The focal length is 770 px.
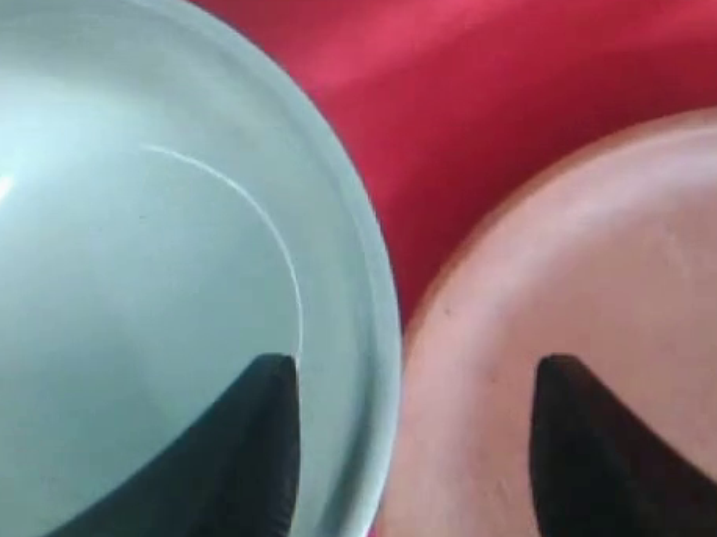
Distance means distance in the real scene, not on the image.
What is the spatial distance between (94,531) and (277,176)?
82 millimetres

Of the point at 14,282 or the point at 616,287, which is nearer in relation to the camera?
the point at 616,287

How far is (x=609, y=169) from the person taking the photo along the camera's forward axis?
0.147 m

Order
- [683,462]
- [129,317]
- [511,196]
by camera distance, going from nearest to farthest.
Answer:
[683,462] → [511,196] → [129,317]

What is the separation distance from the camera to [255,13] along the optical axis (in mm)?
173

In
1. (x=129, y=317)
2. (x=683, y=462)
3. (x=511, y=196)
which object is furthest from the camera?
(x=129, y=317)

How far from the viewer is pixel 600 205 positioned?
0.150 metres

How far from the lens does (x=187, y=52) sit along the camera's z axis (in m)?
0.133

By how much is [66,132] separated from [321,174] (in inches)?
2.76

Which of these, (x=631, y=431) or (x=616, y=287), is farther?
(x=616, y=287)

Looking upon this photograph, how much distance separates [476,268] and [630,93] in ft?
0.167

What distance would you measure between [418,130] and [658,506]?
0.106 metres

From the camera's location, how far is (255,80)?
125 millimetres

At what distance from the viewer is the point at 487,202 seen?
0.539ft

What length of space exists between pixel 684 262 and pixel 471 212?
0.044m

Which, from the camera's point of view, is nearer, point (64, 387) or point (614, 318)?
point (614, 318)

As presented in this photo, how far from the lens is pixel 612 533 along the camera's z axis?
8.3cm

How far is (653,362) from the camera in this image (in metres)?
0.154

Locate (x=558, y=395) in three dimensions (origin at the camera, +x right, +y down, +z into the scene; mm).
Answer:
(26, 17, 103)

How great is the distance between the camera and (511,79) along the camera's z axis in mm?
163

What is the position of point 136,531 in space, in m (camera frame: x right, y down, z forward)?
(-0.020, 0.024, 0.075)

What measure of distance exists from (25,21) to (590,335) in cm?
12.2

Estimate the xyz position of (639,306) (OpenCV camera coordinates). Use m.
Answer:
(0.057, 0.008, 0.154)
